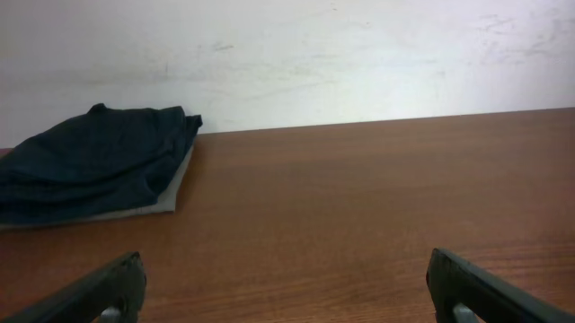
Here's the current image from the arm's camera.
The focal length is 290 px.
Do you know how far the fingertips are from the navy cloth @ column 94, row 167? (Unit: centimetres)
approx 43.2 cm
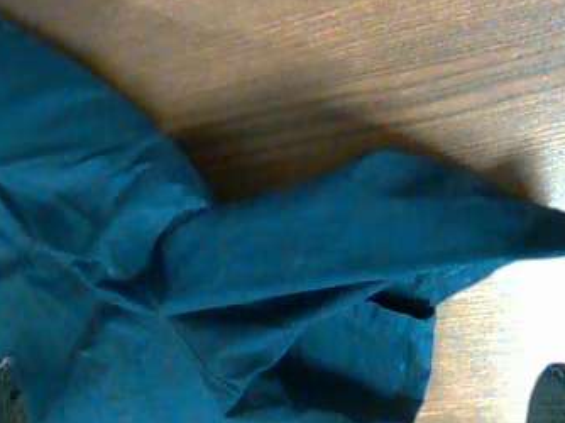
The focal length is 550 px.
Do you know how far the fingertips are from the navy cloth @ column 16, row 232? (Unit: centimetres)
approx 30.3 cm
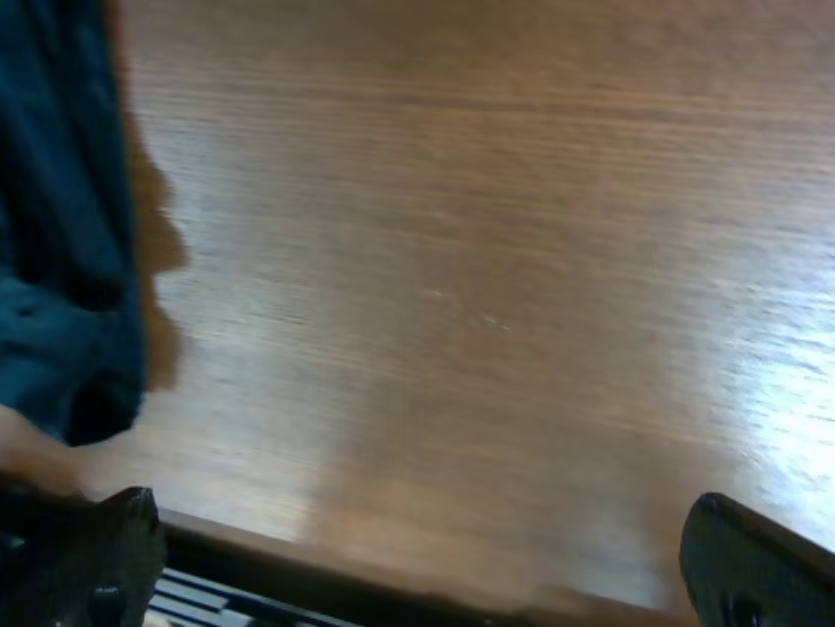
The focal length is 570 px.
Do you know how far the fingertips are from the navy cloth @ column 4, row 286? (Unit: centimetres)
approx 24.2 cm
